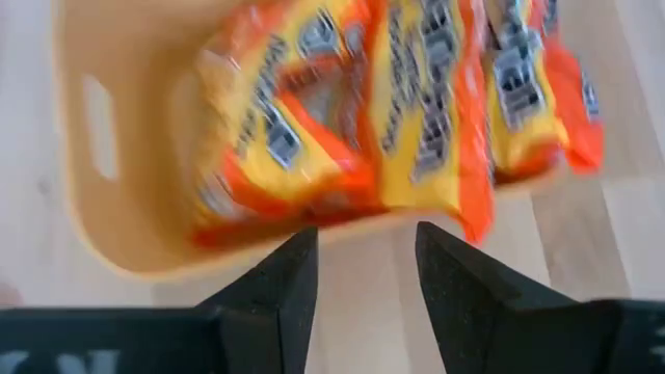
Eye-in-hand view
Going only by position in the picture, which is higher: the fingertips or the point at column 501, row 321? the fingertips
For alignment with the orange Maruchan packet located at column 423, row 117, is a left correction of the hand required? no
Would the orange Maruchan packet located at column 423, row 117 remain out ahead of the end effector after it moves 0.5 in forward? yes
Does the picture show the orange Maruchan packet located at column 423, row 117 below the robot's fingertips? no
